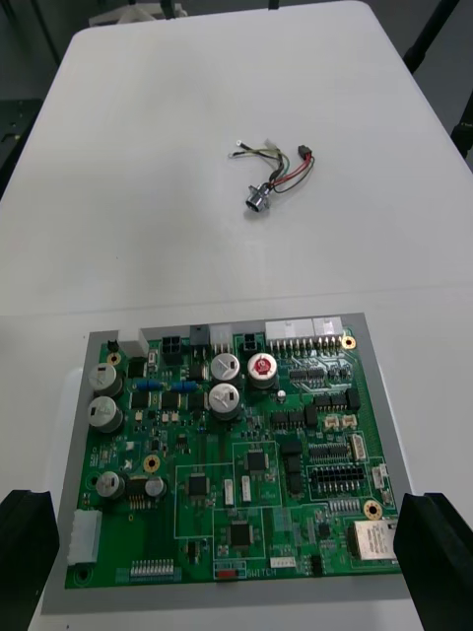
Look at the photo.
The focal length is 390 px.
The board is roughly 17.5cm across.
